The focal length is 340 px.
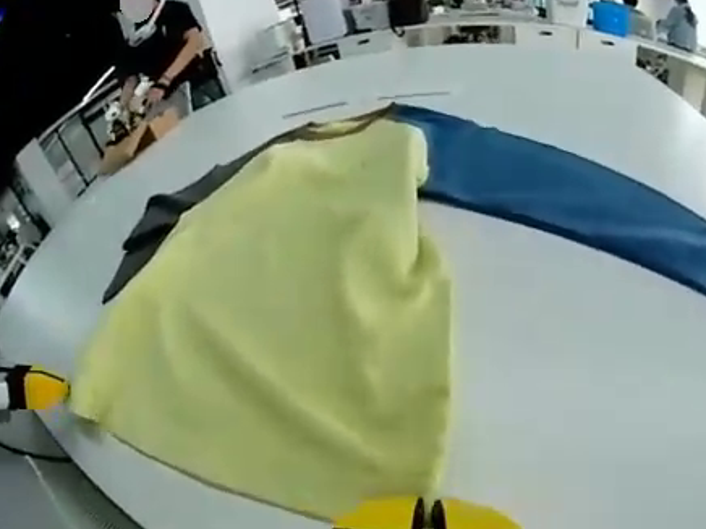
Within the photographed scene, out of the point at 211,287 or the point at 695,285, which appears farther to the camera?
the point at 211,287

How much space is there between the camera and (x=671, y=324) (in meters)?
0.12

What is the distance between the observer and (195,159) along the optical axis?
0.58 m

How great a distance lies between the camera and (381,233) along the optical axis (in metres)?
0.21

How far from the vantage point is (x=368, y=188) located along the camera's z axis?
0.825 ft

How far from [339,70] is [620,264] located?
842 millimetres

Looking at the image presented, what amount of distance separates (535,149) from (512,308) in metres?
0.19

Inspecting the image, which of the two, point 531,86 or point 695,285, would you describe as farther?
point 531,86

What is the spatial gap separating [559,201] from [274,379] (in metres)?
0.22

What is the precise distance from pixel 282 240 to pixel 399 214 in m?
0.09

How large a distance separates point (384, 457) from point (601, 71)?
0.76 metres

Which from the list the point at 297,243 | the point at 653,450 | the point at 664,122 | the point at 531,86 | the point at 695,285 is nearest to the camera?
the point at 653,450

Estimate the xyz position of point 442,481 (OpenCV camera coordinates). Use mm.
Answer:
(34, 86, 114)

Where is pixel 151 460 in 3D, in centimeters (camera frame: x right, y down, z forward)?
(-13.7, 11.2, 16.7)

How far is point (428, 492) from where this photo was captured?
107 millimetres

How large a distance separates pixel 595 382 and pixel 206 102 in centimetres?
179.3

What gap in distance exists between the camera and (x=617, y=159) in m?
0.24

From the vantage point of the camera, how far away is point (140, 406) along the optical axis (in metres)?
0.20

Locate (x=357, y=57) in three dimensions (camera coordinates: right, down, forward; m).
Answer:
(-0.021, -0.638, 0.915)

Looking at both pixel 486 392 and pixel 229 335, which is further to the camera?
pixel 229 335

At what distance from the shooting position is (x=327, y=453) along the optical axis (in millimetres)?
134

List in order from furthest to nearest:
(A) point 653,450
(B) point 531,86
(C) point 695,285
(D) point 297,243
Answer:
1. (B) point 531,86
2. (D) point 297,243
3. (C) point 695,285
4. (A) point 653,450

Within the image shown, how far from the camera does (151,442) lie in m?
0.17
